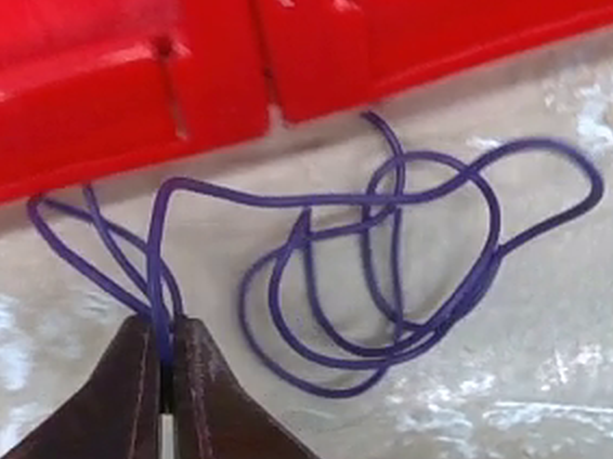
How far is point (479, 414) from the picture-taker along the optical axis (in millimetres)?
185

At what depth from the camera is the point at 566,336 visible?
0.607 feet

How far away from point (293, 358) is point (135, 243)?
41mm

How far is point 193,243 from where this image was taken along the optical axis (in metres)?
0.180

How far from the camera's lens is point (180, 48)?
130mm

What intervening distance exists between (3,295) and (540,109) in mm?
119

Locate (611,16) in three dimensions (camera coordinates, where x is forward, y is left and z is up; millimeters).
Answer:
(150, -50, 36)

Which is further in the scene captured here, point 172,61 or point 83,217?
point 83,217

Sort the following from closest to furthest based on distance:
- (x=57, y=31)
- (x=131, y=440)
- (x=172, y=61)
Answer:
1. (x=131, y=440)
2. (x=172, y=61)
3. (x=57, y=31)

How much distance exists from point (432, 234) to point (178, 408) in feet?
0.311

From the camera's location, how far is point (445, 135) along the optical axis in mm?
182

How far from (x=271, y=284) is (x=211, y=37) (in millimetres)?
66

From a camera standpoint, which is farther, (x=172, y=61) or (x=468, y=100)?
(x=468, y=100)

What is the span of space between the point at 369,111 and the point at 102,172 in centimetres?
6.0

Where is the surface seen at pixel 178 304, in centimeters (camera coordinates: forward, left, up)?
(17.9, 2.7, -1.6)

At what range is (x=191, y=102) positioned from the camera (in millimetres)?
140

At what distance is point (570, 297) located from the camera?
18.5cm

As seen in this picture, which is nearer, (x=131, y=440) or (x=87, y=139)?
(x=131, y=440)

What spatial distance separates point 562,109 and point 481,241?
0.103 feet

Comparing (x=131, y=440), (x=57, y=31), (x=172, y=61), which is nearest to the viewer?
(x=131, y=440)

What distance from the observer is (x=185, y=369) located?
0.113m

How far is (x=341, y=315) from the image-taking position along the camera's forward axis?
182 millimetres

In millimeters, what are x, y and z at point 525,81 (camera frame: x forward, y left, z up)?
(183, -44, 30)
